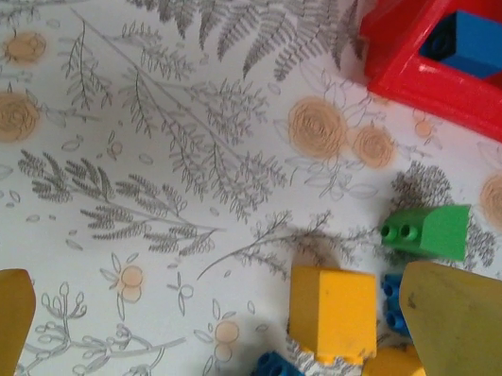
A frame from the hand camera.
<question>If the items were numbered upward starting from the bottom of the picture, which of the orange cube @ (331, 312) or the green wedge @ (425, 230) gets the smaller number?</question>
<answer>The orange cube.</answer>
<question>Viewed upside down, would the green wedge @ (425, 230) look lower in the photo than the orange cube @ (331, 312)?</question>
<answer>Yes.</answer>
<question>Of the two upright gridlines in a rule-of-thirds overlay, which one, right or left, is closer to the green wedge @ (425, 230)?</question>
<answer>Right.</answer>
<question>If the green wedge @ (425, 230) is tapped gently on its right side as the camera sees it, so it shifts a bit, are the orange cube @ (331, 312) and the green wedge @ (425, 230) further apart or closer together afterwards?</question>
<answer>Closer together.</answer>
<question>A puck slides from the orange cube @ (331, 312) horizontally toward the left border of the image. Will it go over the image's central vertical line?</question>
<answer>Yes.</answer>
